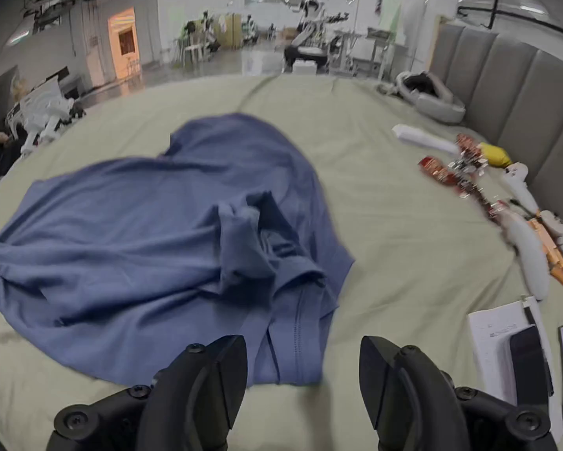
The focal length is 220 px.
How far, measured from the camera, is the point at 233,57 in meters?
4.090

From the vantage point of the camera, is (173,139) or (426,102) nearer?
(173,139)

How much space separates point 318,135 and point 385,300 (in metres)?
0.282

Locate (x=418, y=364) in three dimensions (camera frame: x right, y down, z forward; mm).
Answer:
(50, 51, 61)

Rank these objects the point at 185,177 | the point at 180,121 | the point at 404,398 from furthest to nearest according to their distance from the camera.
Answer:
the point at 180,121 → the point at 185,177 → the point at 404,398

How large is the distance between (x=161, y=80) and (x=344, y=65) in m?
3.318

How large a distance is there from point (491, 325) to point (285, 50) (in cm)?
422.5

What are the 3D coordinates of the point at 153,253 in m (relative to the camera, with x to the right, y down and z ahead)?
(-0.126, 0.024, 0.197)

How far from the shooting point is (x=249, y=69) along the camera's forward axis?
3.197 metres

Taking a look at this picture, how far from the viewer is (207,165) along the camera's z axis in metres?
0.275

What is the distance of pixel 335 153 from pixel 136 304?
1.004 feet

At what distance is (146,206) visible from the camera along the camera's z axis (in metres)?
0.241

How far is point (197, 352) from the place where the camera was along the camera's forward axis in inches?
3.05

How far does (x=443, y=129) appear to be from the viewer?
1.394 feet

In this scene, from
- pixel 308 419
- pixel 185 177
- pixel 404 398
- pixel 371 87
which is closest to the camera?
pixel 404 398

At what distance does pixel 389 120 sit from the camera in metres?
0.419

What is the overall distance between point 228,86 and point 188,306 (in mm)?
653

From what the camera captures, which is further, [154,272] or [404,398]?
[154,272]

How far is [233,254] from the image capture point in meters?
0.165

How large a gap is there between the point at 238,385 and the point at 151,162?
0.302 metres

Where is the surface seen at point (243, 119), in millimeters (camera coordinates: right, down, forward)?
(-65, -177, 346)

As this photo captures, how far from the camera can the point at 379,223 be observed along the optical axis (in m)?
0.223
